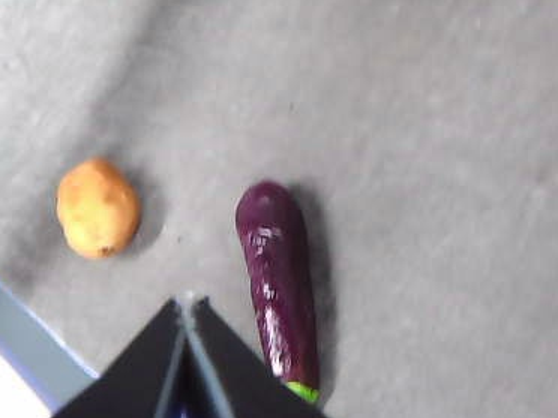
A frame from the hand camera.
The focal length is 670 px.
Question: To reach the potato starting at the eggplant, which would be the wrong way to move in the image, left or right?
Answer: right

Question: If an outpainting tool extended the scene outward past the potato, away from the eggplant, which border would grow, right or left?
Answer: left

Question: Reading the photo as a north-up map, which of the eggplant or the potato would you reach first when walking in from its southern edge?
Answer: the eggplant

